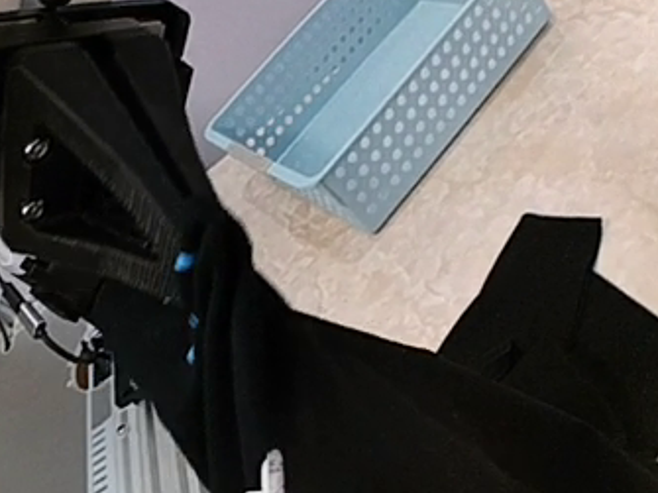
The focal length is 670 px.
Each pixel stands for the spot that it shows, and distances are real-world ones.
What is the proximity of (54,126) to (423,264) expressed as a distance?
0.36 metres

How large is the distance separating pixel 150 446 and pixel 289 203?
0.26m

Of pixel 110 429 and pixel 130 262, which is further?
pixel 110 429

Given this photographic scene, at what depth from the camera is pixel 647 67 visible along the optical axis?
471 millimetres

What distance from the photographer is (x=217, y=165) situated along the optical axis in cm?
76.4

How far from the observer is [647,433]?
0.32 m

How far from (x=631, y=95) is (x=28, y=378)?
2.286 ft

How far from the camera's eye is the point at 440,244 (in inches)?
19.32

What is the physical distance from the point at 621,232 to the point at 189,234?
13.16 inches

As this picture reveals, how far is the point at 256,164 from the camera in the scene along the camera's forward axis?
0.55 meters

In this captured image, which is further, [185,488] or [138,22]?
[185,488]

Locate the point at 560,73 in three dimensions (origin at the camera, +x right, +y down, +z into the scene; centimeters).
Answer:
(19.3, -14.4, 52.3)

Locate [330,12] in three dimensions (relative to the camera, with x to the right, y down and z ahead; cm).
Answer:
(0.5, -24.2, 66.6)

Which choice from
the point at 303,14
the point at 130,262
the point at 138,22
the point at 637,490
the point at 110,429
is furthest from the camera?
the point at 303,14

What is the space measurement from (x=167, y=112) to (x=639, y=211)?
1.111ft

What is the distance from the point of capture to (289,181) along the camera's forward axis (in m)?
0.49

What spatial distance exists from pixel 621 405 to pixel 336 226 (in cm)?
30.0

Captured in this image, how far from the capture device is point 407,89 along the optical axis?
1.629ft

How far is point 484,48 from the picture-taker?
0.53 meters

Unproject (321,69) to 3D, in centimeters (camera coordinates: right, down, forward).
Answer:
(-0.6, -18.3, 68.0)

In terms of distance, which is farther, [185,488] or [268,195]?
[268,195]

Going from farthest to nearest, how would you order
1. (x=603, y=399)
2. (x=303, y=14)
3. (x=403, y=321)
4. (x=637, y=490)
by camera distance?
(x=303, y=14) → (x=403, y=321) → (x=603, y=399) → (x=637, y=490)

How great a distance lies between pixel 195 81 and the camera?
74.4 centimetres
